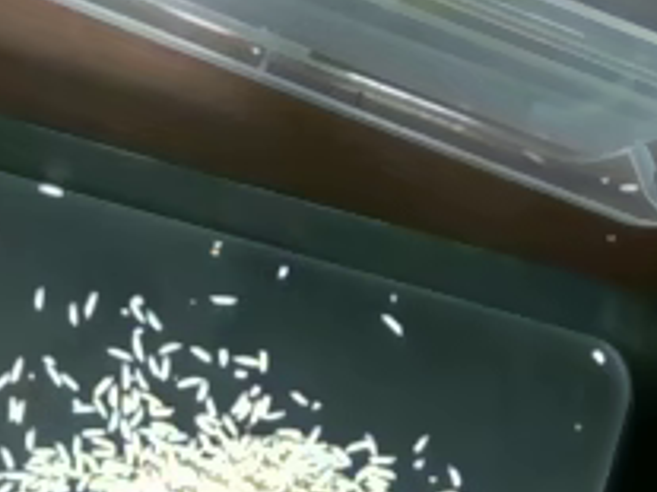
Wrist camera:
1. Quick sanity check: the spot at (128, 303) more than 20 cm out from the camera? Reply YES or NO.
YES
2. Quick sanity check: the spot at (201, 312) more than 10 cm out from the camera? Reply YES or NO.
YES
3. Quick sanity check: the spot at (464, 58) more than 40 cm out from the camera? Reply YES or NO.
NO
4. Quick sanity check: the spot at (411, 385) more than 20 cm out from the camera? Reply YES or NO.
YES
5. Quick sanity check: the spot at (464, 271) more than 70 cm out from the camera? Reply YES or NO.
NO
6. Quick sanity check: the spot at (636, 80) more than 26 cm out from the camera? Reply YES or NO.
NO
